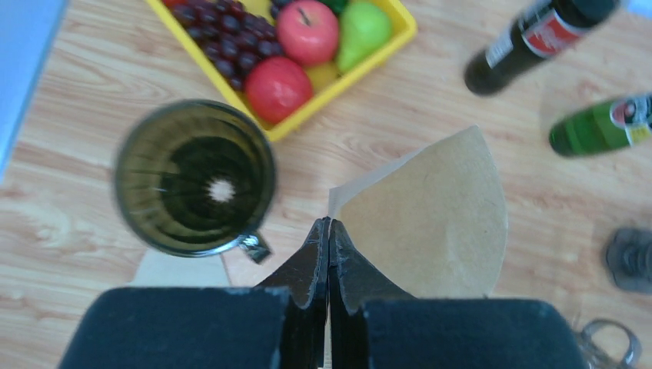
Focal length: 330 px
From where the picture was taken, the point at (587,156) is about 451 mm away.
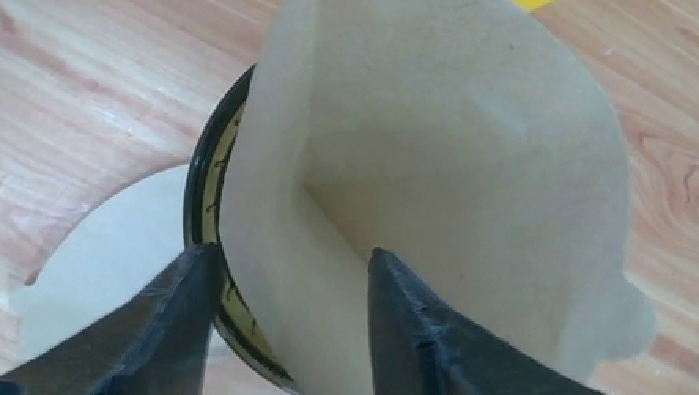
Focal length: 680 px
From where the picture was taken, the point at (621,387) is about 450 mm away.
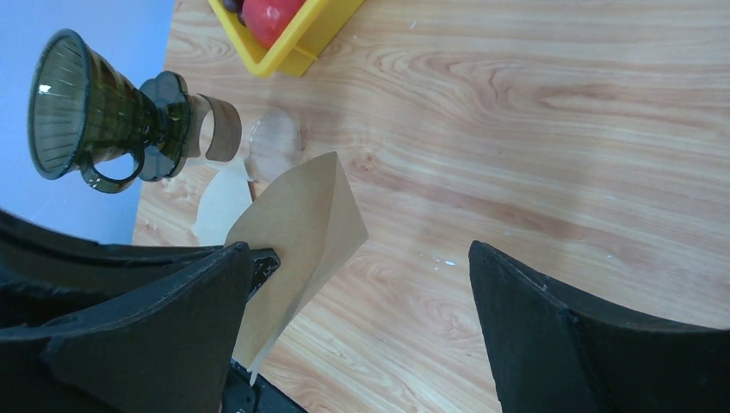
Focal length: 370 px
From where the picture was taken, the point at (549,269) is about 274 mm away.
